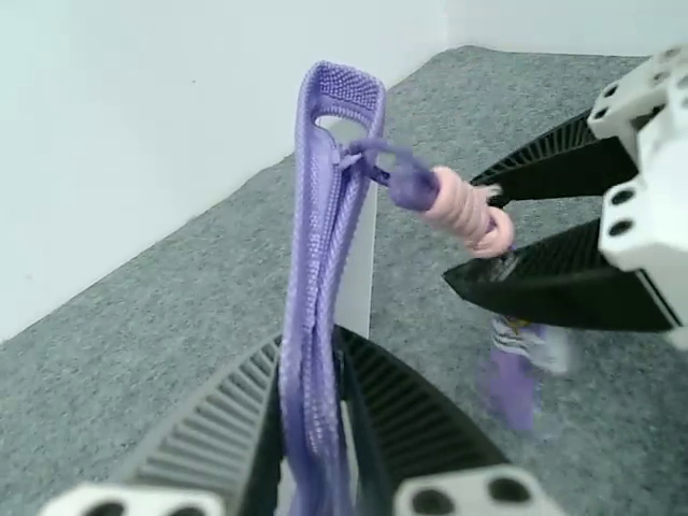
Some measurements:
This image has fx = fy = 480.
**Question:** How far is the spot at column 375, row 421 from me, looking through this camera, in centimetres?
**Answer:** It's about 9 centimetres away.

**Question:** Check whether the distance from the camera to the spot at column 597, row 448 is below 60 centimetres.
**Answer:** yes

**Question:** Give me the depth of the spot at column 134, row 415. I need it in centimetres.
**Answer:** Looks like 34 centimetres.

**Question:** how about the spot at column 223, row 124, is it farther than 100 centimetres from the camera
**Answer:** no

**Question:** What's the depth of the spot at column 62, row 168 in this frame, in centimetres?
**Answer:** Approximately 45 centimetres.

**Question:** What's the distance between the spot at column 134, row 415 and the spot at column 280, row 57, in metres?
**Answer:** They're about 0.43 metres apart.

